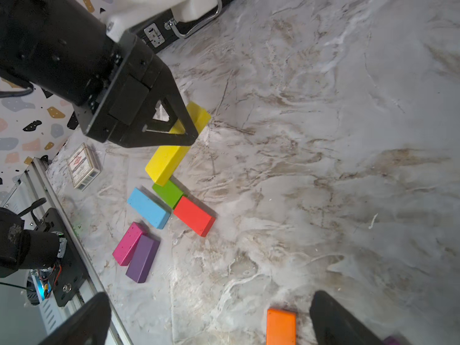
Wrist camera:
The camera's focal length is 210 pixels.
Prompt: Determine whether the orange block at pixel column 281, row 336 is within 8 cm of the end-effector fingertips.
Response: no

Prompt: How far to the side of the end effector does the red block at pixel column 192, row 215 lie, in centimeters?
Response: left by 3 cm

Prompt: Does the hand have to go higher or lower in its camera image to point at the long yellow block at pixel column 167, row 157?
Response: up

Prompt: How far is the green block at pixel column 173, row 192 laterally from where the fingertips are, in centimeters?
Response: left by 6 cm

Prompt: How far ahead of your fingertips is the pink block at pixel column 126, row 246, counting only the way the gripper faces, in centimeters?
Response: 19 cm

